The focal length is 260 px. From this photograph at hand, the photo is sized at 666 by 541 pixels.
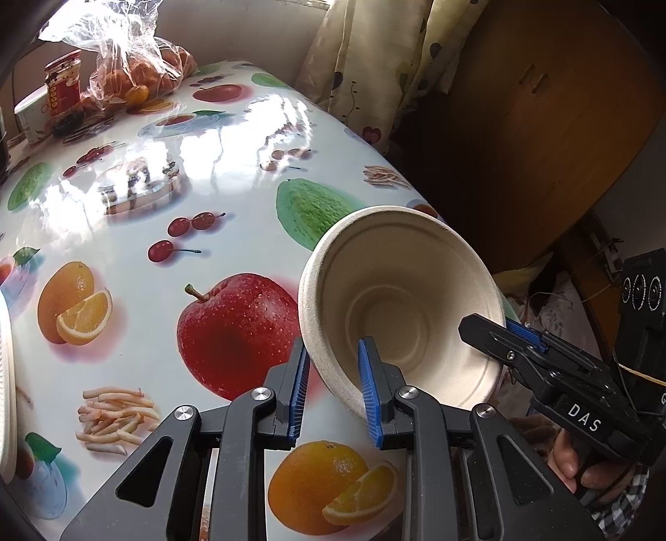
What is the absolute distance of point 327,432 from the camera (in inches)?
5.27

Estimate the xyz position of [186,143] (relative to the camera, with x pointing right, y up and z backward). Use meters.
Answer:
(-0.161, 0.151, -0.222)

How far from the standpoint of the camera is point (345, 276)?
14.8 cm

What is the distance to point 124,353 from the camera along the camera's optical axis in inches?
4.48

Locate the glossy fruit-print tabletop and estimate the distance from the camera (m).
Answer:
[166,187], 0.185 m

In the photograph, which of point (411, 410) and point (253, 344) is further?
point (253, 344)

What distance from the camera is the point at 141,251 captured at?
0.490 feet

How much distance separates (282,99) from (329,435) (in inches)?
16.89

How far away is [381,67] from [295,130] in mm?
304

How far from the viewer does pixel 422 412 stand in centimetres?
6.8

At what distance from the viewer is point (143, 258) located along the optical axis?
0.486 feet

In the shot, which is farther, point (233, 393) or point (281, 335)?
point (281, 335)

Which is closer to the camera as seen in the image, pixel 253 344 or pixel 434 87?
pixel 253 344

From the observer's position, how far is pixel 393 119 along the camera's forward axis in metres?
0.48

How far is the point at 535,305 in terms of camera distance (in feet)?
2.61

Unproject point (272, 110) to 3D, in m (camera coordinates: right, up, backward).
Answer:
(-0.083, 0.240, -0.301)

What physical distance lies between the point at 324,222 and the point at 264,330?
4.36 inches

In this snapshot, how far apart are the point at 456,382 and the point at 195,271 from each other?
187 millimetres
